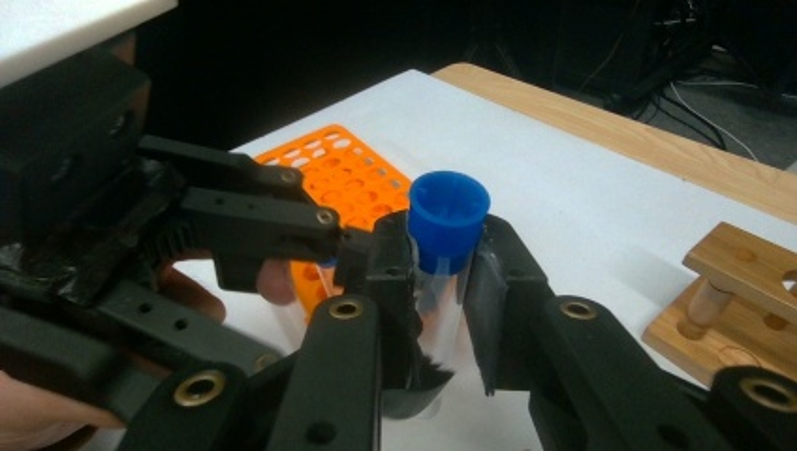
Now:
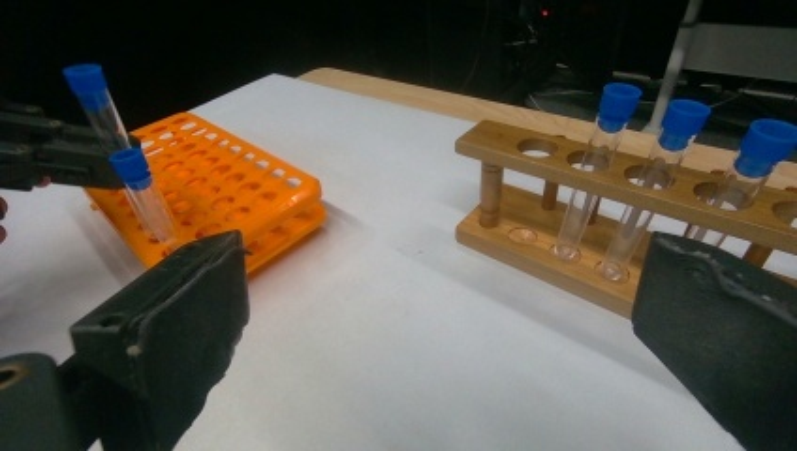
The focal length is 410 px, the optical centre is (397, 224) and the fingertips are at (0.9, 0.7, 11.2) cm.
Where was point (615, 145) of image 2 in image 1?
out of view
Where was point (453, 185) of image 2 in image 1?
[632, 255]
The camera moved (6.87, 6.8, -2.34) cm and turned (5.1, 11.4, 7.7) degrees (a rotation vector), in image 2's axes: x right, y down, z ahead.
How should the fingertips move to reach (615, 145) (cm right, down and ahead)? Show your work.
Same point in image 1: out of view, so can't triangulate
Estimated depth ≈ 20.7 cm
Right of the camera = (x - centre x) × depth / focal length = (615 - 397) × 20.7 / 410 = 11.0 cm
Down from the camera = (y - centre y) × depth / focal length = (145 - 224) × 20.7 / 410 = -4.0 cm
From the fingertips = (right, down, depth) - fingertips = (11.0, -4.0, 20.7) - (0.9, 0.7, 11.2) = (10.1, -4.7, 9.5) cm
Would closing now pinch that exact spot? no
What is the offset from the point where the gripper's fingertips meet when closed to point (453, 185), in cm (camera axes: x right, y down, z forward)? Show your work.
Same point in image 1: (632, 255)
Lens distortion: small
Corrected for the turn = (632, 255) rotated by (-5.1, -11.4, -7.7) degrees = (539, 264)
Disparity in x = 539 - 453 = 86 px
Pixels from centre = 539 - 397 = 142 px
Depth = (focal length × move right - pixels from centre × move ahead) / disparity = (410 × 6.87 - 142 × (-2.34)) / 86 = (2816.7 - (-332.28)) / 86 = 3148.98 / 86 = 36.6 cm
Right of the camera = (x - centre x) × depth / focal length = (453 - 397) × 36.6 / 410 = 5.0 cm
Down from the camera = (y - centre y) × depth / focal length = (185 - 224) × 36.6 / 410 = -3.5 cm
From the fingertips = (right, down, depth) - fingertips = (5.0, -3.5, 36.6) - (0.9, 0.7, 11.2) = (4.1, -4.2, 25.4) cm
Would closing now pinch that exact spot? no
